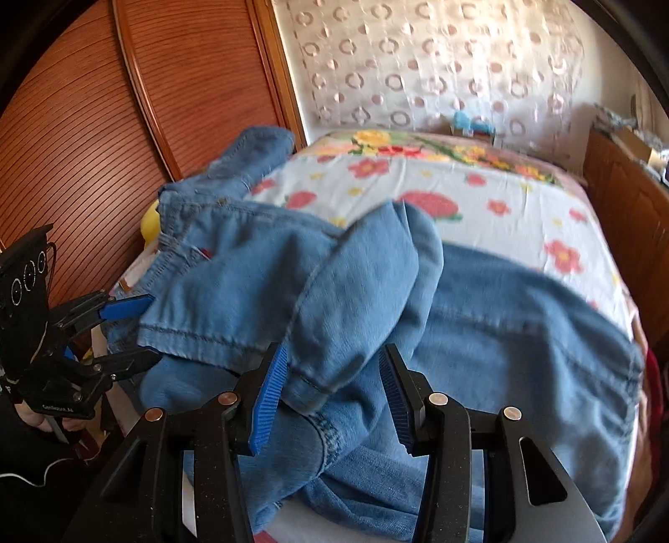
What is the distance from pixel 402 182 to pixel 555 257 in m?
0.219

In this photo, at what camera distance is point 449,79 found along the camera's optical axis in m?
1.178

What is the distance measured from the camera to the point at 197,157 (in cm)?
78.2

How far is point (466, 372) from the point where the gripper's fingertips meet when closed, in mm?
89

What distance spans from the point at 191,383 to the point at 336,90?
83.66 inches

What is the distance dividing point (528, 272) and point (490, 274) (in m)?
0.039

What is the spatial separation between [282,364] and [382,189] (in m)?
0.281

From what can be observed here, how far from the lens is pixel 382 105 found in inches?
60.81

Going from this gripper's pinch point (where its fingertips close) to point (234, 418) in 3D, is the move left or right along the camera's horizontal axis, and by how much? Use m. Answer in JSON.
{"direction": "left", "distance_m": 0.032}

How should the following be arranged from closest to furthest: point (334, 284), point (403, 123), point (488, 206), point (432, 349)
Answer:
1. point (334, 284)
2. point (432, 349)
3. point (488, 206)
4. point (403, 123)

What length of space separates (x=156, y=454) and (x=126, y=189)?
88.6 centimetres

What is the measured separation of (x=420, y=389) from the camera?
0.264 ft

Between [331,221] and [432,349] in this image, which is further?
[331,221]

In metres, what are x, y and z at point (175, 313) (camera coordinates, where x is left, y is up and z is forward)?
(0.103, -0.017, 0.149)

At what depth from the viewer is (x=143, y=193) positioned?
25.60 inches

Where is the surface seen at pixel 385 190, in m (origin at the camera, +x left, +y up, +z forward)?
(-0.069, 0.127, 0.318)

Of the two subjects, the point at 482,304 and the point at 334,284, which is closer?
the point at 334,284

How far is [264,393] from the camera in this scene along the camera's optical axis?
0.265 ft

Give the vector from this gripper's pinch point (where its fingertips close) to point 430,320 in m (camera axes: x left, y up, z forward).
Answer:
(-0.068, 0.013, 0.043)

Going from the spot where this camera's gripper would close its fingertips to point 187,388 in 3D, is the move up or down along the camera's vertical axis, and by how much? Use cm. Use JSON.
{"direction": "down", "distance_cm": 2.3}

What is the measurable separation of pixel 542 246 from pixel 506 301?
0.119 metres

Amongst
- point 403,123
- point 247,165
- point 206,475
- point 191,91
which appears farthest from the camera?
point 403,123

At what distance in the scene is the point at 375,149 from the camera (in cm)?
103.6

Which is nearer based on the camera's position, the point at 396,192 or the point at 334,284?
the point at 334,284

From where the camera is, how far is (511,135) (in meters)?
1.231

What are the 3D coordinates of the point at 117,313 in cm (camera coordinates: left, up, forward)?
(19.3, -2.3, 17.5)

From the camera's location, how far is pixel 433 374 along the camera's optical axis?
153 millimetres
